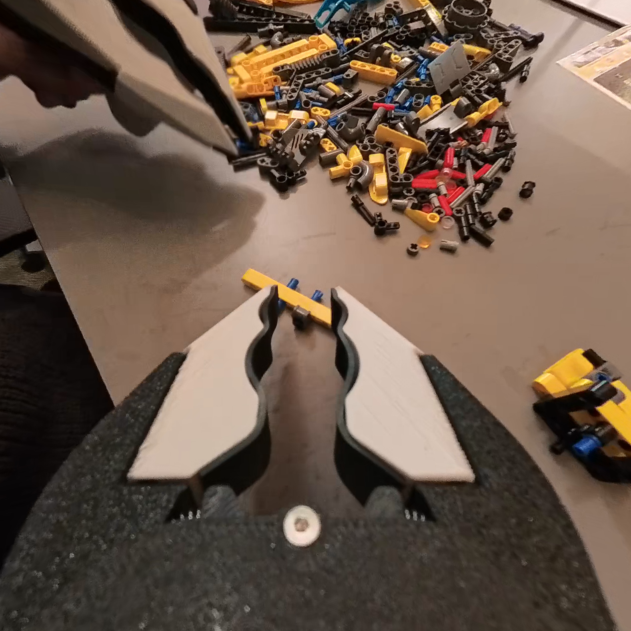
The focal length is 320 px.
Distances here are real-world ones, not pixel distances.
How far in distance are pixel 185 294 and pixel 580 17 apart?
1.382ft

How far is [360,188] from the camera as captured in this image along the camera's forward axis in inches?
8.73

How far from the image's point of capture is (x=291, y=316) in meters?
0.18

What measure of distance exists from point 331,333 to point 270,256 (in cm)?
6.3

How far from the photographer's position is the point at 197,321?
18.2 centimetres

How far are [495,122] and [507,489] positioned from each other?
0.865ft

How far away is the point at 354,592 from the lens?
0.145 feet

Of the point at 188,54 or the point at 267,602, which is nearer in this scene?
the point at 267,602

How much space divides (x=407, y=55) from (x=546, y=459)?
1.003ft

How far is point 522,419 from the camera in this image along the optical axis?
0.520ft

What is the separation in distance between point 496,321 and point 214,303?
6.27 inches

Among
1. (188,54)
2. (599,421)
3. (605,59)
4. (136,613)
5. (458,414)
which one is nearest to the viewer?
(136,613)

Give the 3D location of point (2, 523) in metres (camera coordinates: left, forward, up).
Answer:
(0.118, 0.117, -0.078)

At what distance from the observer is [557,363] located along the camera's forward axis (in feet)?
0.54

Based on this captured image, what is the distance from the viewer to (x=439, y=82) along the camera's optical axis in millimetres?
249

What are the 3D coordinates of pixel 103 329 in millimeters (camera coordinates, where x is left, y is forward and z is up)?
(121, 180, -8)

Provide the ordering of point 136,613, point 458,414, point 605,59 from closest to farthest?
point 136,613
point 458,414
point 605,59

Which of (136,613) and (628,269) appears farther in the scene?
(628,269)

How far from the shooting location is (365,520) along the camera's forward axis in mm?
53

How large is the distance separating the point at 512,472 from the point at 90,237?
0.816 feet

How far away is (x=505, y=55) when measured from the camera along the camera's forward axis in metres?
0.27

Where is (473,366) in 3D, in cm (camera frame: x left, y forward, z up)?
(-8.2, 17.0, -2.7)

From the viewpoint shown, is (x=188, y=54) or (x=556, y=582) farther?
(x=188, y=54)
